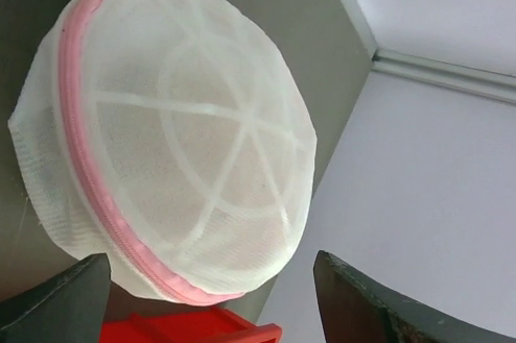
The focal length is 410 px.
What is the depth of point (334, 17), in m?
0.441
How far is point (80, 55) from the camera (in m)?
0.145
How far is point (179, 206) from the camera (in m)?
0.160
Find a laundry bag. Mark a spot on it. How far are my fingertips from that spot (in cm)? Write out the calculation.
Where the fingertips would meet: at (209, 260), depth: about 14.9 cm
Laundry bag: at (161, 126), depth: about 15.9 cm
Forward = object depth - fingertip depth = 15.9 - 14.9 = 1.0 cm
Right of the fingertips: about -1.9 cm
Down from the fingertips: about -5.1 cm
Straight-line distance = sqrt(forward^2 + right^2 + down^2) = sqrt(1.0^2 + (-1.9)^2 + (-5.1)^2) = 5.5 cm
